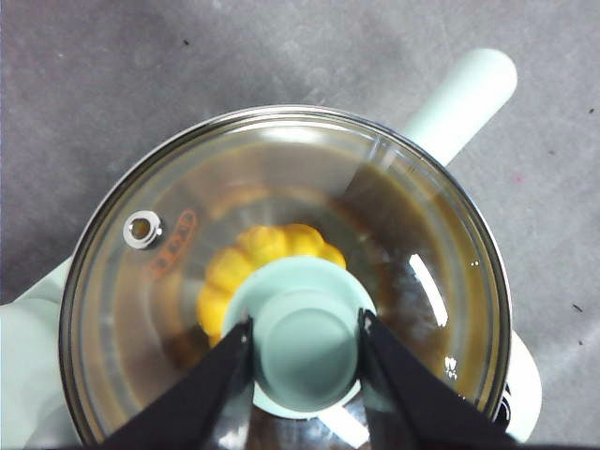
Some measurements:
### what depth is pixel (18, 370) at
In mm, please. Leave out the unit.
198

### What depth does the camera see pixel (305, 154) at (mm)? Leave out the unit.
159

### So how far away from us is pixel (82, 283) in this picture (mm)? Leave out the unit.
143

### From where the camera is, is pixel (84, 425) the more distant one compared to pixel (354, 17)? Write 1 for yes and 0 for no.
0

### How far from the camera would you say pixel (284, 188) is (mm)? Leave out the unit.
160

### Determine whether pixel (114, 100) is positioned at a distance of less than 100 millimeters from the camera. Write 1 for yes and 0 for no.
0

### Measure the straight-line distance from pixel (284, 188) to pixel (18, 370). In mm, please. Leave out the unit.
154

